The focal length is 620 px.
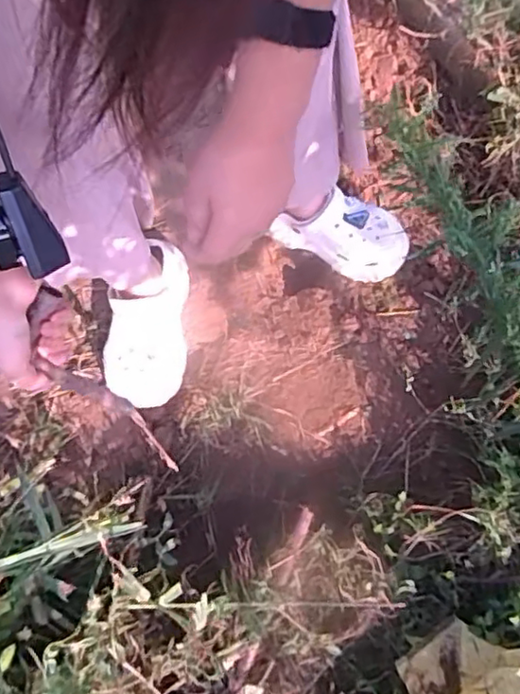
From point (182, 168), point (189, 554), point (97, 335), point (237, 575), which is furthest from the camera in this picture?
point (182, 168)

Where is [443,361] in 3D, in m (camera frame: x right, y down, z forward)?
(0.291, 0.022, 0.965)

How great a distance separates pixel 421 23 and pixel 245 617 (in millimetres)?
985

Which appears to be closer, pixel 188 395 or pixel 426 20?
pixel 188 395

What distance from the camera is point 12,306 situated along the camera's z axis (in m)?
0.493

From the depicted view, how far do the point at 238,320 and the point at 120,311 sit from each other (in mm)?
187

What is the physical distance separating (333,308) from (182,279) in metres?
0.247

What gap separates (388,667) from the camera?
0.719m

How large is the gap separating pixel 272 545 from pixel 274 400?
21.2 centimetres

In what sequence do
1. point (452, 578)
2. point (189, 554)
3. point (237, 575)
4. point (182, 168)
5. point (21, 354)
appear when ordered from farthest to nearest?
point (182, 168) > point (189, 554) > point (452, 578) > point (237, 575) > point (21, 354)

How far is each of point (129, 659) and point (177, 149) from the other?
0.776 meters

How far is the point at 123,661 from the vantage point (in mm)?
660

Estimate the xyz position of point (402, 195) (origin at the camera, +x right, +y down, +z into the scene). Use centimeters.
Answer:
(24.7, -26.1, 106.1)

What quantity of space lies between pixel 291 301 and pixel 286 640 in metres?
0.528

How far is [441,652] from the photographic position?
2.391ft

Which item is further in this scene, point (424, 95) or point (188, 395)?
point (424, 95)

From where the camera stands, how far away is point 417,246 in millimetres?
1037

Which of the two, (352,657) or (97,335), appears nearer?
(352,657)

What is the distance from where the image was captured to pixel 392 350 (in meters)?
0.979

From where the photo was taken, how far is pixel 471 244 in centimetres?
66.1

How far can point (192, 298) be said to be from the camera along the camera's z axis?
999 mm

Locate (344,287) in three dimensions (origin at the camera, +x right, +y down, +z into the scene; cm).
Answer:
(14.2, -9.9, 103.0)

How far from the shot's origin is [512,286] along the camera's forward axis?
0.633 metres
